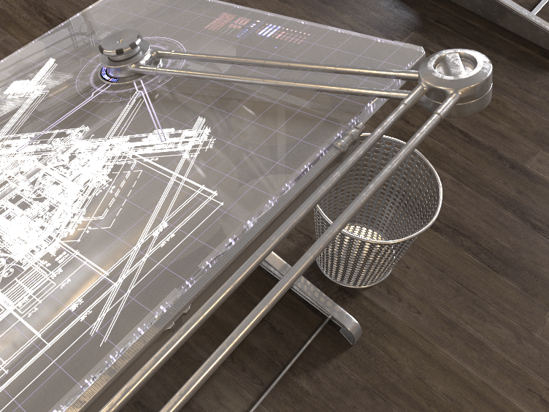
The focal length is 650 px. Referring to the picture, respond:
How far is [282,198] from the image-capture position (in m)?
1.00

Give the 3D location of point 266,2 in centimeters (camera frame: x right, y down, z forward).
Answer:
(-4, -85, 265)

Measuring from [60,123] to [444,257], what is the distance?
124 centimetres

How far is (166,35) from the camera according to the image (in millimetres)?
1458

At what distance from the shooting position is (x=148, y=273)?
946 millimetres

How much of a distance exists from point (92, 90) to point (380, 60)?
601mm

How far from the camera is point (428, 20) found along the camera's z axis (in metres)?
2.64

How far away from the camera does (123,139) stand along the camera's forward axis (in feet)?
3.93

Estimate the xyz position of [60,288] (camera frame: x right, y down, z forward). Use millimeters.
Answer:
(-314, 120, 961)

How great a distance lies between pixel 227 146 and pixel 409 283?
1.03 metres

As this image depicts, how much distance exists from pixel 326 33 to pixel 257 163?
407mm

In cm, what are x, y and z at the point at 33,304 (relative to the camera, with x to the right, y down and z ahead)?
(-35, 14, 95)

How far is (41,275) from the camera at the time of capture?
0.99m

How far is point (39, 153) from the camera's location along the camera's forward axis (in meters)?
1.22

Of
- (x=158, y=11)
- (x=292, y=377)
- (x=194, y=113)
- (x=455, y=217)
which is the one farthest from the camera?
(x=455, y=217)

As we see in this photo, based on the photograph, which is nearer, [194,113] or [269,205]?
[269,205]

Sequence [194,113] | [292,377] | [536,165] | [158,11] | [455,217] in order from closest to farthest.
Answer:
1. [194,113]
2. [158,11]
3. [292,377]
4. [455,217]
5. [536,165]

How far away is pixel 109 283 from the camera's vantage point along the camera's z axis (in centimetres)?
95

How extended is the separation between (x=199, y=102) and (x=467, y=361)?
43.6 inches

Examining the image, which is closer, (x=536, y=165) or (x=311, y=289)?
(x=311, y=289)

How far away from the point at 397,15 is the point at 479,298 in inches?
50.3

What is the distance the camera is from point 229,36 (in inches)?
54.9

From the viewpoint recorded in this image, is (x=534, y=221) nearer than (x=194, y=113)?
No
